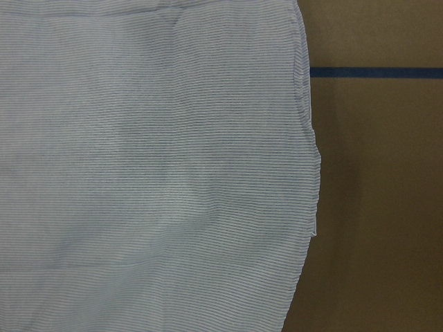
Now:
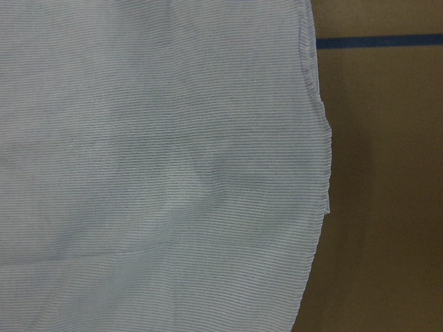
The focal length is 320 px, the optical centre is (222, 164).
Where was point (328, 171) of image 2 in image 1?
[316, 196]
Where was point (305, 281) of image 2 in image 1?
[290, 300]
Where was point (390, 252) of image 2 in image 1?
[373, 274]
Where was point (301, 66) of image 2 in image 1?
[294, 94]
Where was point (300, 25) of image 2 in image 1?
[295, 54]
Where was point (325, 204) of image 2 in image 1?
[312, 227]
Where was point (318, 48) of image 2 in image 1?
[312, 77]
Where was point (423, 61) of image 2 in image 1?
[412, 94]
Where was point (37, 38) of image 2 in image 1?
[44, 54]
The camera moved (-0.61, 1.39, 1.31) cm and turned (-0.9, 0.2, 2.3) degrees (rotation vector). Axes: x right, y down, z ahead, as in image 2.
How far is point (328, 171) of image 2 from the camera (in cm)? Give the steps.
In image 1: (316, 196)
Lens distortion: small
Corrected for the turn = (316, 196) rotated by (0.9, -0.2, -2.3) degrees = (316, 187)
Parallax in y = 187 - 171 = 16 px
Pixels from centre = 187 - 164 = 23 px
Depth = (focal length * move down - pixels from centre * move ahead) / parallax = (320 * 1.39 - 23 * 1.31) / 16 = (444.8 - 30.13) / 16 = 414.67 / 16 = 25.9 cm
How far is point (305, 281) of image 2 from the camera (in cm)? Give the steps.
In image 1: (290, 300)
Lens distortion: small
Corrected for the turn = (290, 300) rotated by (0.9, -0.2, -2.3) degrees = (294, 291)
Parallax in x = 294 - 305 = -11 px
Pixels from centre = 294 - 222 = 72 px
Depth = (focal length * move right - pixels from centre * move ahead) / parallax = (320 * (-0.61) - 72 * 1.31) / (-11) = (-195.2 - 94.32) / (-11) = -289.52 / (-11) = 26.3 cm
